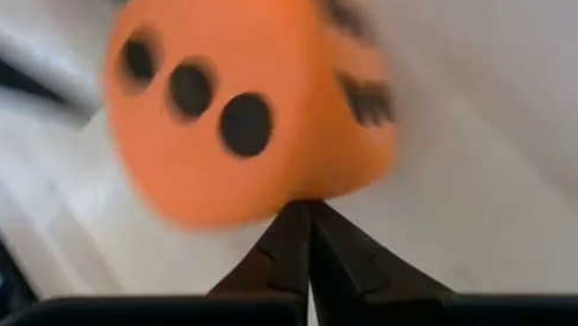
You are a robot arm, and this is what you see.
**Question:** Is the camera closer to point 289,136 than to point 409,238?
**Answer:** Yes

**Question:** Is the camera closer to point 80,201 than to point 219,157?
**Answer:** No

**Question:** Is the camera closer to point 13,103 than to point 246,13?
**Answer:** No

**Question:** what depth is point 0,282 at
(in centimeters) Round it. Just the number.
**Answer:** 31

**Question:** What's the length of the vector from point 80,201 to point 0,282, in centimeters? Round it. Just the number.
**Answer:** 13

**Question:** If you measured straight from point 246,13 to point 219,157 with a ruler, what would you get, in centimeters? Round it. Just the number.
**Answer:** 4

**Question:** Compute the norm of the vector from point 13,103 to point 409,238. (in centimeters) Round it. Just the number.
**Answer:** 29

